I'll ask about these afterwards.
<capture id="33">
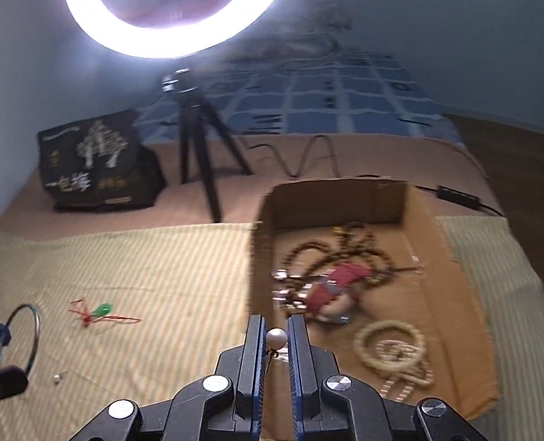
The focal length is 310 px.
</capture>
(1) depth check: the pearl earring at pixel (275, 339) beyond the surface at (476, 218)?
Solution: No
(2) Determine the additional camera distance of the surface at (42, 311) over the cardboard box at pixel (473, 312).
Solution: 11 cm
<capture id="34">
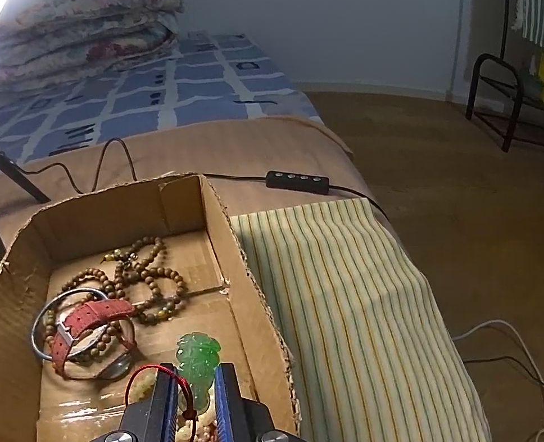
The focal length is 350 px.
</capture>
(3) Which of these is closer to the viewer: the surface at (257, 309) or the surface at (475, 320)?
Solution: The surface at (257, 309)
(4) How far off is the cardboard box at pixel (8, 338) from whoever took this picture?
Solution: 18 cm
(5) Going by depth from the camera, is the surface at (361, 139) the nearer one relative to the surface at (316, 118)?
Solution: No
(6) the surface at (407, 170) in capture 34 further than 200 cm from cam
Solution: No
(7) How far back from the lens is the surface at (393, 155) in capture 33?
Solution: 49 cm
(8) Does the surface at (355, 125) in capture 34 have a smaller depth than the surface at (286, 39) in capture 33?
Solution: No
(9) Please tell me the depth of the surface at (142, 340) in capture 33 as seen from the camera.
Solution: 27 cm
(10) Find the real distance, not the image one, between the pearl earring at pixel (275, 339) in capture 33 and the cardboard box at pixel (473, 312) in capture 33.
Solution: 18 cm
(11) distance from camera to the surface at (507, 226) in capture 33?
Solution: 33 cm
